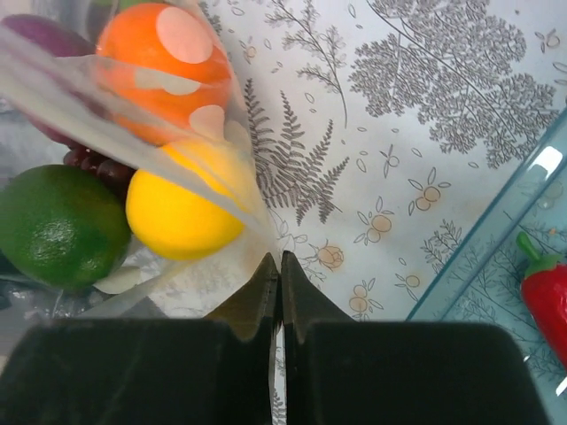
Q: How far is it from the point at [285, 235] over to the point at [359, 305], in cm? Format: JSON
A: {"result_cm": 7.3}
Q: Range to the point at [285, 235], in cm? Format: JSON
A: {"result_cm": 26.4}
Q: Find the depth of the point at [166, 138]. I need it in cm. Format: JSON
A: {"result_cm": 17.5}
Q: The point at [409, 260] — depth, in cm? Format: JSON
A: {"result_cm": 22.7}
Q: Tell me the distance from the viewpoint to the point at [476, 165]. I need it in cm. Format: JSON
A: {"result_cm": 20.3}
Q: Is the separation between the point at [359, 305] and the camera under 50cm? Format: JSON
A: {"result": true}
